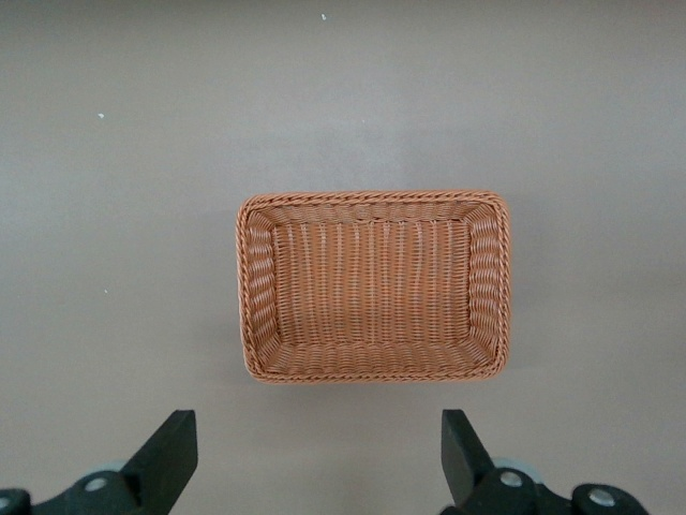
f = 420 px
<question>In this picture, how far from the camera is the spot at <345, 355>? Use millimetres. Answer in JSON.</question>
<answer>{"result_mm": 572}</answer>
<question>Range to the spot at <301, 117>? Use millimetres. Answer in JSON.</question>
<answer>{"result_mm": 568}</answer>
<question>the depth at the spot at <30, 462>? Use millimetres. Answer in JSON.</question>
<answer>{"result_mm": 618}</answer>
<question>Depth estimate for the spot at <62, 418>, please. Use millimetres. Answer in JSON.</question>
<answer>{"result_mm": 611}</answer>
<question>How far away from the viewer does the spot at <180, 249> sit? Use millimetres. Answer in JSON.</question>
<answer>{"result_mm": 587}</answer>
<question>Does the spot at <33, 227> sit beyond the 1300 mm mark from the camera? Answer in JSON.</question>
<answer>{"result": false}</answer>
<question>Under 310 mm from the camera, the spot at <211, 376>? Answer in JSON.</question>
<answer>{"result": false}</answer>
